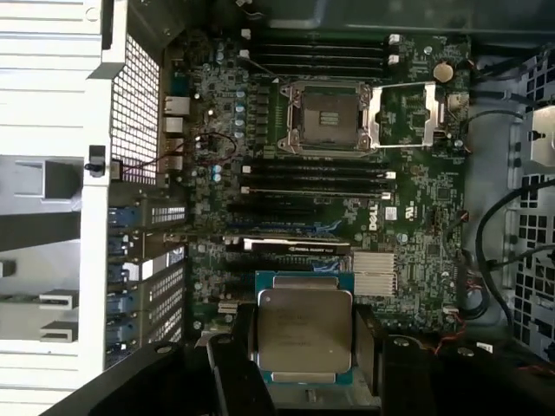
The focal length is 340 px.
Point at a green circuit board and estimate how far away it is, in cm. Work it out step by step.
Pixel: (401, 224)
Opposite edges: (186, 187), (463, 181)
Size in the image = sqrt((463 - 186)^2 + (187 - 181)^2) = 277 px
Physical size ≈ 28.9 cm
Distance = focal length * physical size / size in the image = 340 * 28.9 / 277 = 35.5 cm
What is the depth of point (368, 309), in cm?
15.6
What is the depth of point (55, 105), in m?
0.38
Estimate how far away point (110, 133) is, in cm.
20.8
